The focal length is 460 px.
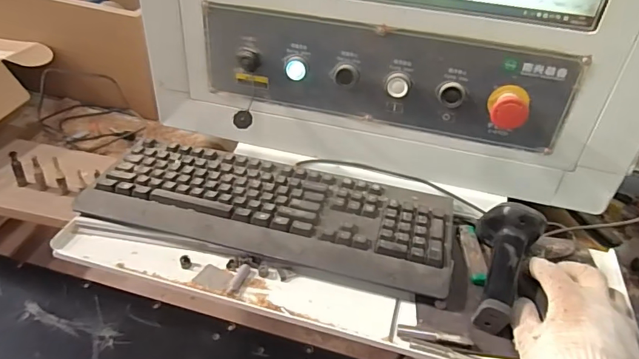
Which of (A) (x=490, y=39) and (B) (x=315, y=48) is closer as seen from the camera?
(A) (x=490, y=39)

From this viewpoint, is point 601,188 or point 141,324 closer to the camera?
point 601,188

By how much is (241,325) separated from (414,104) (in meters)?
0.420

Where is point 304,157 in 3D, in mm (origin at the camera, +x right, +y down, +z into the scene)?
(-22, -31, 648)

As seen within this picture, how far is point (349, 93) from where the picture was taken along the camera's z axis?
0.577 m

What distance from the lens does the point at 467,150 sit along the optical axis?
58.7 cm

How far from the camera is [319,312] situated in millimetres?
478

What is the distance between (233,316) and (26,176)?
1.210 feet

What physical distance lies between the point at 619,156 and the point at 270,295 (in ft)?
1.417

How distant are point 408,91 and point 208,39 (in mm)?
269

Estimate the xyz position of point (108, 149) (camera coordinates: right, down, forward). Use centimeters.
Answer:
(-35.5, -5.0, 76.7)

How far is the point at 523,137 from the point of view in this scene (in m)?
0.556

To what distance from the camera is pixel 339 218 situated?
55.5 cm

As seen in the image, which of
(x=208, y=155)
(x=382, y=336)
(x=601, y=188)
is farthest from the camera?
(x=208, y=155)

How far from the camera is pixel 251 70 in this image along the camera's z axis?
1.953 feet

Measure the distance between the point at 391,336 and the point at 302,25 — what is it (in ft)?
1.217

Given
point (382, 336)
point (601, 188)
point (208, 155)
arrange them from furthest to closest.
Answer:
1. point (208, 155)
2. point (601, 188)
3. point (382, 336)

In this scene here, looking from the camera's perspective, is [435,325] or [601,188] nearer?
[435,325]

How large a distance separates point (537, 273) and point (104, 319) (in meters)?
0.606

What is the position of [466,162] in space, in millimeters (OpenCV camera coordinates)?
(192, -23, 595)

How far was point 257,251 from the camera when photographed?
514 millimetres

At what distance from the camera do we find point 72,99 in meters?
0.889

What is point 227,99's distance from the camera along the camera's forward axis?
0.642 meters
